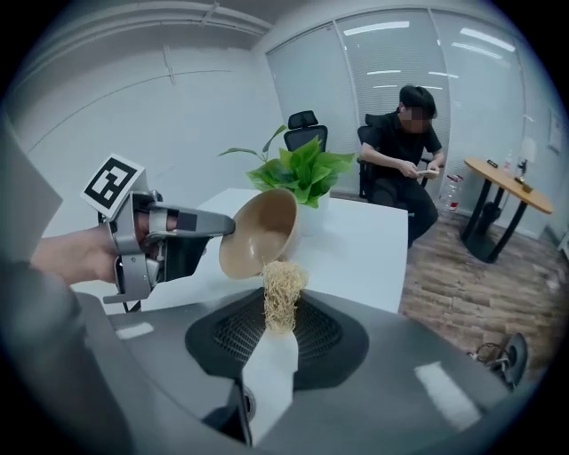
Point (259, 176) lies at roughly 0.27 m from the camera.
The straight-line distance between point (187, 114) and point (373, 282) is 2.00 m.
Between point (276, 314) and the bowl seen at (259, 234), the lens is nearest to point (276, 314).
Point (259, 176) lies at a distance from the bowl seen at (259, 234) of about 0.14 m.
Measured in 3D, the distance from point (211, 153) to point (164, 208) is 1.68 m.
